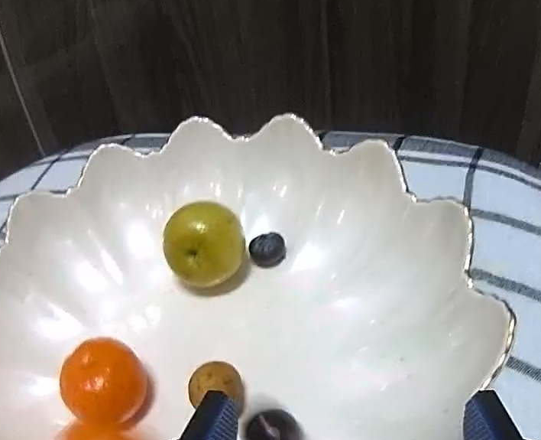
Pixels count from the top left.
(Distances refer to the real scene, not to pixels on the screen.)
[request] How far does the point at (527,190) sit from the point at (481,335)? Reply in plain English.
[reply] The estimated distance from the point at (527,190) to the point at (481,335) is 186mm.
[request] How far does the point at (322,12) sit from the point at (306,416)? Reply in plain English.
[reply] The estimated distance from the point at (322,12) to the point at (306,416) is 619mm.
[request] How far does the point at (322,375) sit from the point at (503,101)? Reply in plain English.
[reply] The estimated distance from the point at (322,375) to the point at (503,101) is 385mm.
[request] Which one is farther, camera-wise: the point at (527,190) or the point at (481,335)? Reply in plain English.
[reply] Between the point at (527,190) and the point at (481,335), the object deeper in the scene is the point at (527,190).
